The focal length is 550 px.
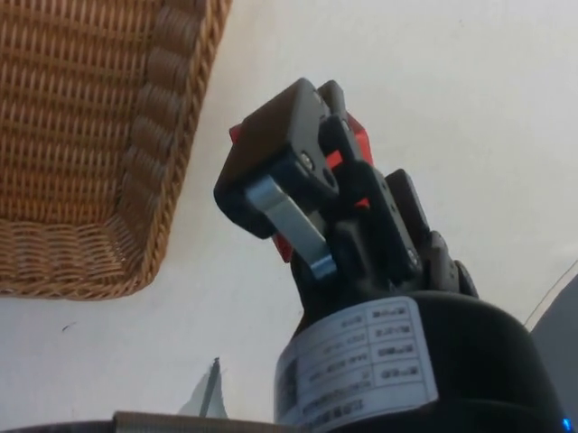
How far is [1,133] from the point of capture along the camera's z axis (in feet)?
1.199

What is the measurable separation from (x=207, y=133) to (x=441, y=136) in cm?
20.9

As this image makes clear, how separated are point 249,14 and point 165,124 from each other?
0.098 m

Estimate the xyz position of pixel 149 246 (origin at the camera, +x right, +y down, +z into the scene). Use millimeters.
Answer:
(-100, 14, 387)

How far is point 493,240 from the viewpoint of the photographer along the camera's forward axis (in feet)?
1.955

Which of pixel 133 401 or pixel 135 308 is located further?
pixel 133 401

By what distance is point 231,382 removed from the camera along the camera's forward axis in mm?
613

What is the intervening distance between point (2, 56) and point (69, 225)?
0.132 meters

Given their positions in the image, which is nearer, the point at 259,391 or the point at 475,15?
the point at 475,15

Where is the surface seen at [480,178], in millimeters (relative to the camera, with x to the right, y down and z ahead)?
(184, -47, 534)

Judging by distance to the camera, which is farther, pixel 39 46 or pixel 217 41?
pixel 39 46

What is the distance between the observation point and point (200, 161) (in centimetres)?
43.4

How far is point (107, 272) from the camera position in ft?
1.337

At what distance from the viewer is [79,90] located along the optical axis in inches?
14.23

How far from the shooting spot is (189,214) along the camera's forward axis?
1.514 feet

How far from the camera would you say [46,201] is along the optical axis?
40.3 centimetres

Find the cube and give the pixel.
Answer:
(361,142)

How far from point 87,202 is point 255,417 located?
37.0 centimetres
